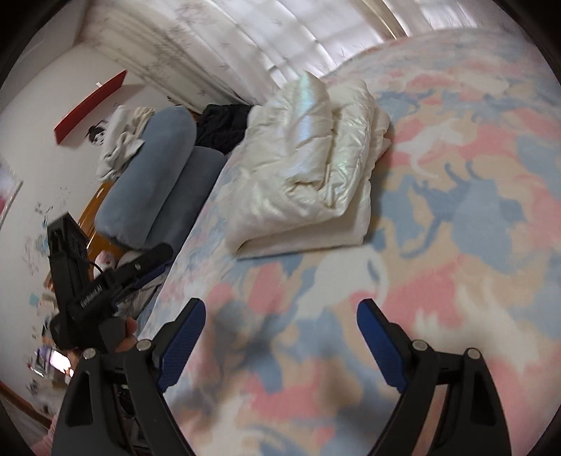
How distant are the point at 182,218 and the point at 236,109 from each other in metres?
0.799

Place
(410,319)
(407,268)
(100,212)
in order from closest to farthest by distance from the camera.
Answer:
(410,319) → (407,268) → (100,212)

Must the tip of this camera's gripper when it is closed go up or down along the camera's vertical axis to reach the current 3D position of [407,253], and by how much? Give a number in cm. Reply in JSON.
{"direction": "up", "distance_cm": 2.5}

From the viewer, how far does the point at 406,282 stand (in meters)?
0.165

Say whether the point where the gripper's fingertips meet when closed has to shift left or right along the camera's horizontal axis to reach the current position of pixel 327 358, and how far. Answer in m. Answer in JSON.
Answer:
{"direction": "right", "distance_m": 0.041}

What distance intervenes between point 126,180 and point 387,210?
79.1cm

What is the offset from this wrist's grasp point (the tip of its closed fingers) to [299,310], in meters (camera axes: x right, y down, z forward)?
(0.019, 0.039, 0.097)

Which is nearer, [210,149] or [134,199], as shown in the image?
[134,199]

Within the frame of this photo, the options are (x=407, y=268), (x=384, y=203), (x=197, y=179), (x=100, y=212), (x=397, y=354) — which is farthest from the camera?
(x=197, y=179)

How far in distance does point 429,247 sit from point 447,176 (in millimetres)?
96

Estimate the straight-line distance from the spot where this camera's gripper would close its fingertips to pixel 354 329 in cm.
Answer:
9.1

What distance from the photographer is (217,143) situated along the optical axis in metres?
1.087

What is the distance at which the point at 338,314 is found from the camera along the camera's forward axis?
194mm

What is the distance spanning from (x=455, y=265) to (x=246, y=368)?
24.4 centimetres

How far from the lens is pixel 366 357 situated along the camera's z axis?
0.152 metres

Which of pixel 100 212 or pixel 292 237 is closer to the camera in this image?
pixel 292 237

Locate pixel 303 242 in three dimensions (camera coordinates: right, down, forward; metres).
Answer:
(0.027, 0.001, 0.272)

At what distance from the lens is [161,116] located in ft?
2.222

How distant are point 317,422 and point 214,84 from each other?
1.598 meters

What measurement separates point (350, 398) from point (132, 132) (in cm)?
98.6

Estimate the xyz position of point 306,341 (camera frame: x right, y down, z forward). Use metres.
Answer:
(0.025, 0.100, 0.198)

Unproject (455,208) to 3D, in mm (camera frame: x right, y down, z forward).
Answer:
(173, -32, 160)

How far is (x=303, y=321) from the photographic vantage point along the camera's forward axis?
215mm

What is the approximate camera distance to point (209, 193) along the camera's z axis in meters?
0.904

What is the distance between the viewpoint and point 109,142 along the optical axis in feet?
1.818

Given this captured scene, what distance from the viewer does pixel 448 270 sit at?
0.141 metres

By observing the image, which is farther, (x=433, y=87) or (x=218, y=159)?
(x=218, y=159)
